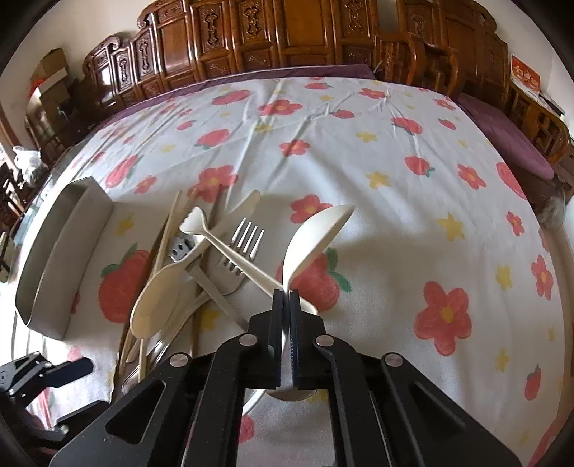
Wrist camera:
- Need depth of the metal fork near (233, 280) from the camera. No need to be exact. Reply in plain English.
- I'd estimate 0.16 m.
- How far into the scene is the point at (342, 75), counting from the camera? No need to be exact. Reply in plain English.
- Maybe 0.66 m.
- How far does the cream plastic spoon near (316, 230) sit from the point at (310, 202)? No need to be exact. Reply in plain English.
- Best guess: 0.06 m.
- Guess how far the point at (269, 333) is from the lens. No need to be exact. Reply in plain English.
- Estimated at 0.08 m.
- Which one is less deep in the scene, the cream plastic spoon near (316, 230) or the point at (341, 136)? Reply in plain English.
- Closer: the cream plastic spoon near (316, 230)
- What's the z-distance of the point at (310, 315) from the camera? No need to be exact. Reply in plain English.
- Maybe 0.10 m.
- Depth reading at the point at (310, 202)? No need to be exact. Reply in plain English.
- Close to 0.19 m.
